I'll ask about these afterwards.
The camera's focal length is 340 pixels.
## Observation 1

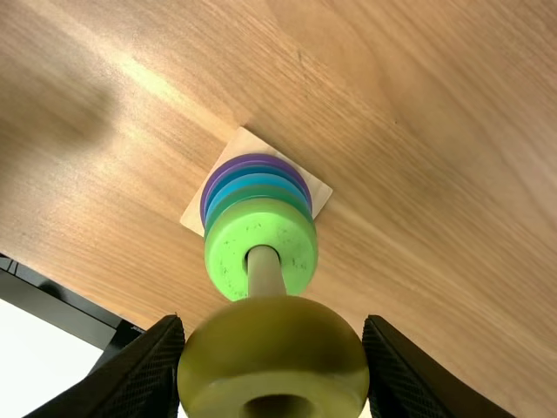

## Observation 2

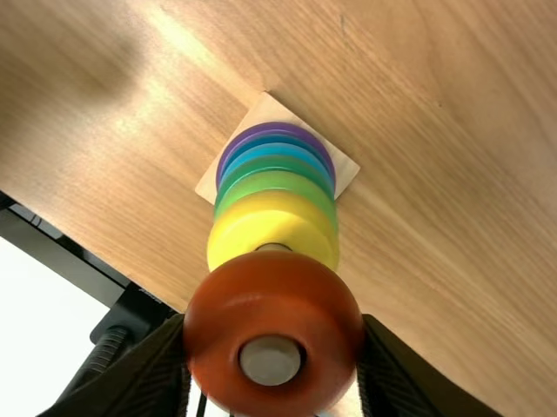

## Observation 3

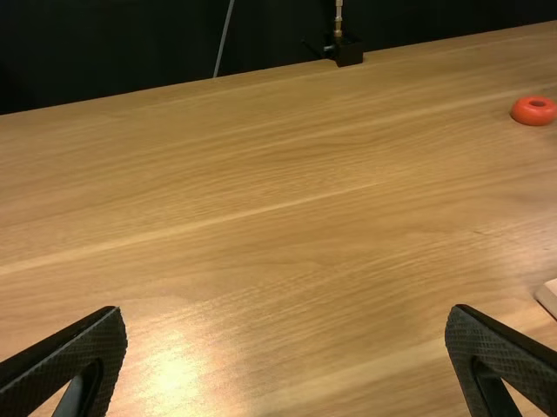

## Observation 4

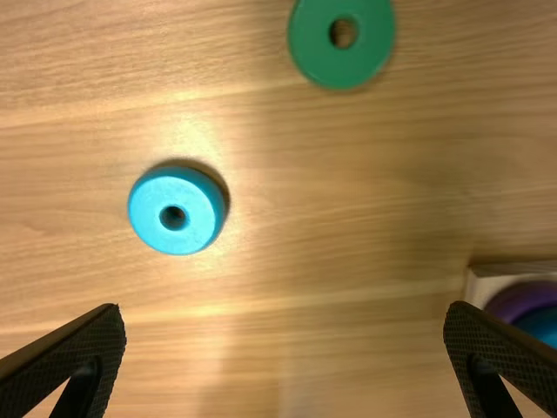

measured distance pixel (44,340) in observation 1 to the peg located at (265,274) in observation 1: 27cm.
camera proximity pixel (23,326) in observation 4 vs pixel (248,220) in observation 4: Pixel (248,220) in observation 4.
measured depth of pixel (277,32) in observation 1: 24cm.
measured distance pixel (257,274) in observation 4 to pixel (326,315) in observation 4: 7cm.
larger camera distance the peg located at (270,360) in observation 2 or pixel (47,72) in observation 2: Pixel (47,72) in observation 2.
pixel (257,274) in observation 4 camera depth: 26cm.
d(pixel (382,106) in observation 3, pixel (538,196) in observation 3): 22cm.
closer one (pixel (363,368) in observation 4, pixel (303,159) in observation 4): Pixel (303,159) in observation 4.
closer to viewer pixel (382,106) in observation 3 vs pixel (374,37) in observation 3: Pixel (382,106) in observation 3.
